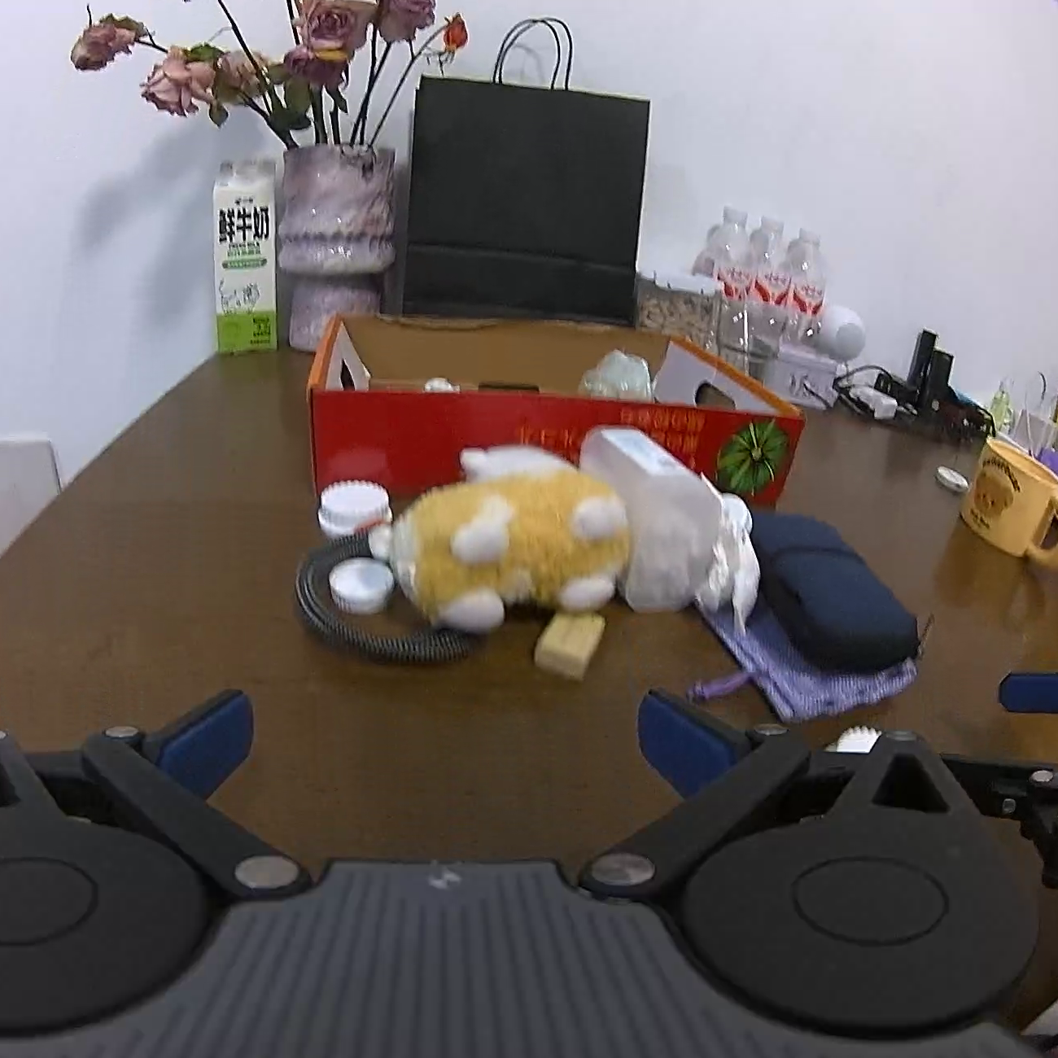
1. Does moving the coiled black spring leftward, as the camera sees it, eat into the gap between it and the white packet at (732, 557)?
no
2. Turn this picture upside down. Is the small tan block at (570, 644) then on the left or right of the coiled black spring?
left
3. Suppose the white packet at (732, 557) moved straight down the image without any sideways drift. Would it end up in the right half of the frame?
yes
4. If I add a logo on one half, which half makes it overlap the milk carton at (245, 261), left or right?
left
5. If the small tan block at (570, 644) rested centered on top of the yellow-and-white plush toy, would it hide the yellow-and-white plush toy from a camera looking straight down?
no
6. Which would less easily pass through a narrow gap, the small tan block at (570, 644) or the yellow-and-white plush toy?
the yellow-and-white plush toy
